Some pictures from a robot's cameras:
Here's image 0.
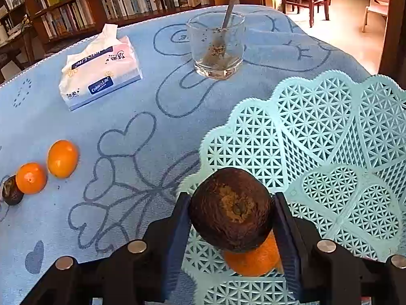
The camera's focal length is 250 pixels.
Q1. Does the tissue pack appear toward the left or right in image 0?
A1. left

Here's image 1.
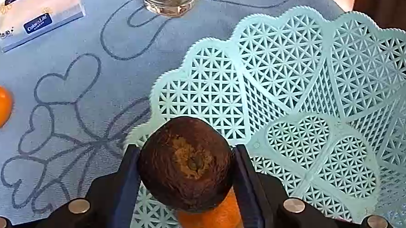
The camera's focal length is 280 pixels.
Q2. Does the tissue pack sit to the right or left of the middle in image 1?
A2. left

